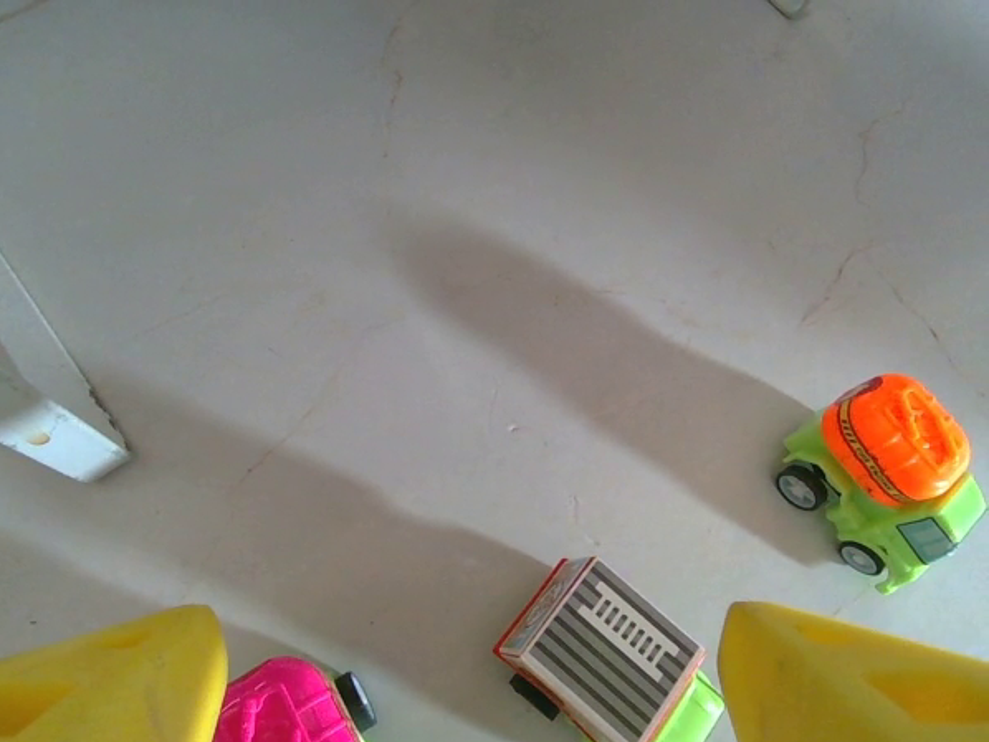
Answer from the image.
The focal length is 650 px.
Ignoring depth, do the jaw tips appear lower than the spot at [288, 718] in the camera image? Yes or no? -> No.
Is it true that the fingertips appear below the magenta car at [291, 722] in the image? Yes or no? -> No.
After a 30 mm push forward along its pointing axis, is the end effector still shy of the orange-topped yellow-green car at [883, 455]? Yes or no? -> Yes
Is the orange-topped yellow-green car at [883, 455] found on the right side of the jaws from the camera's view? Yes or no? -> Yes
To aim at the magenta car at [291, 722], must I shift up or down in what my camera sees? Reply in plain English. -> Down, in the image.
